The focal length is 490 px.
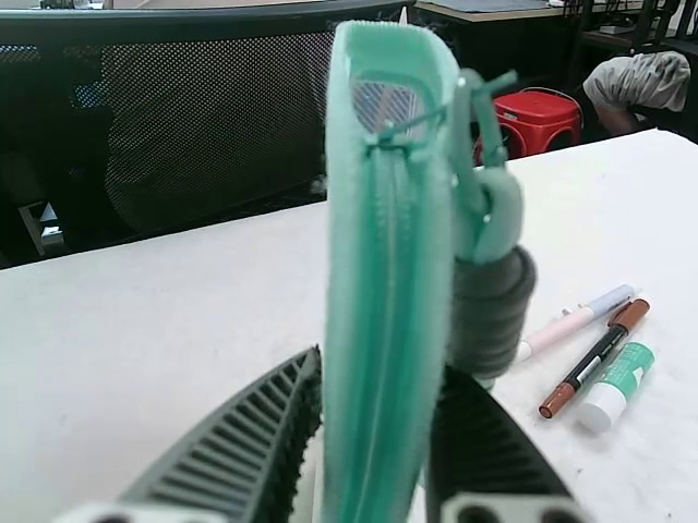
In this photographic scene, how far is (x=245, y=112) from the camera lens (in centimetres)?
60.5

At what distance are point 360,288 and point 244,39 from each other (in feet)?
1.65

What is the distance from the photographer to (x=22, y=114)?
523 millimetres

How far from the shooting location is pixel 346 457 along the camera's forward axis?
10.3 centimetres

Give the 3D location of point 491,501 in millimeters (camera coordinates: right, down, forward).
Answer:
(24, 41, 85)

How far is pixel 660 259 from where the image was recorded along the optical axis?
41.9 centimetres

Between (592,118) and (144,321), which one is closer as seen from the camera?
(144,321)

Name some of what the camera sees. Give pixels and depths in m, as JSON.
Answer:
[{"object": "brown marker", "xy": [594, 360], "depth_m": 0.308}, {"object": "pouch", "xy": [382, 327], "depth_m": 0.094}, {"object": "green-and-white tube", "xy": [616, 375], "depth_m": 0.288}, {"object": "pale pen", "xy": [573, 320], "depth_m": 0.341}]

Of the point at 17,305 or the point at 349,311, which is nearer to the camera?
the point at 349,311

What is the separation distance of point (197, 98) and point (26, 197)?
28.5cm

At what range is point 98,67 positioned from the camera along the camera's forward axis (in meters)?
0.49

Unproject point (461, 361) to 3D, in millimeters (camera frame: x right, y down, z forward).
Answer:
(28, 25, 125)

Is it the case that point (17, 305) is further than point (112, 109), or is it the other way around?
point (112, 109)

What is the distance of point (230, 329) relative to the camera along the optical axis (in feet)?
1.17

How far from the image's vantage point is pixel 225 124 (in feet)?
1.99

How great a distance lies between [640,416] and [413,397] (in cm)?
25.4

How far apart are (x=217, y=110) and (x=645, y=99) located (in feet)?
4.85

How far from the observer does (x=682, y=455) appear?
10.46 inches
